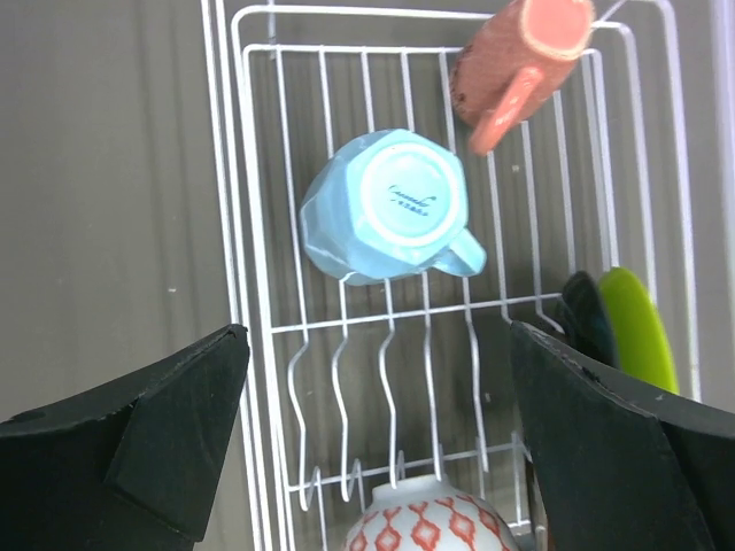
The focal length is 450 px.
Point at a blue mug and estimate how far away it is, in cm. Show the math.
Location: (384, 211)
Edge pixels: (384, 131), (396, 276)
Apparent size = √((396 - 384)² + (276 - 131)²) = 145 px
Actual size ≈ 6.9 cm
Depth = focal length · actual size / apparent size = 450 · 6.9 / 145 = 21.4 cm
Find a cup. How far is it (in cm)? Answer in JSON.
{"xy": [519, 57], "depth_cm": 25.6}
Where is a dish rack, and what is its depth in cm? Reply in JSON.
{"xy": [363, 375], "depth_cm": 33.4}
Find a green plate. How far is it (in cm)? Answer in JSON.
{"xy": [647, 358], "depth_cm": 24.4}
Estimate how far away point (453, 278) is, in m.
0.350
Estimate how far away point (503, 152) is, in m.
0.361
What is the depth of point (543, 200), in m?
0.370
